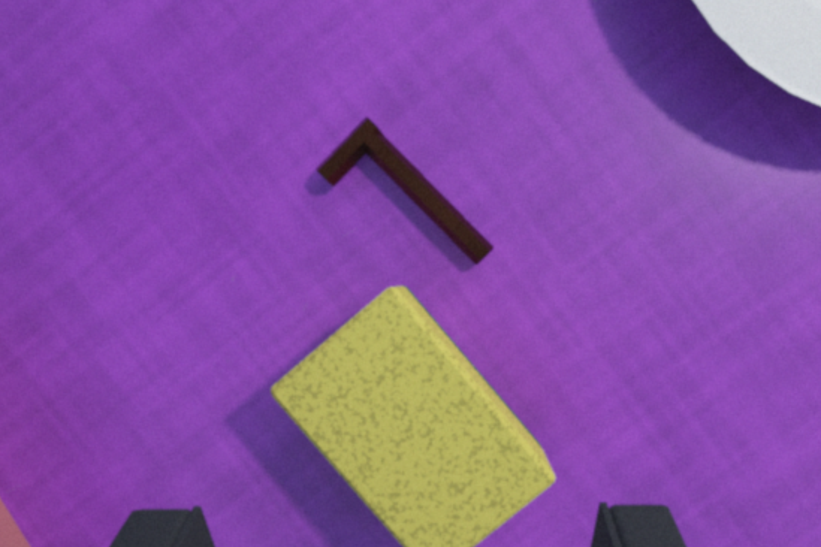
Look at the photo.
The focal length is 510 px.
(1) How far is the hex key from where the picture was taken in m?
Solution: 0.193
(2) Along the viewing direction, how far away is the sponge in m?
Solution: 0.173
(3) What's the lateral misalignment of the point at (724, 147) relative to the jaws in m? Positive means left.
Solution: -0.117
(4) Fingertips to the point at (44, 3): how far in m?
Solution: 0.241
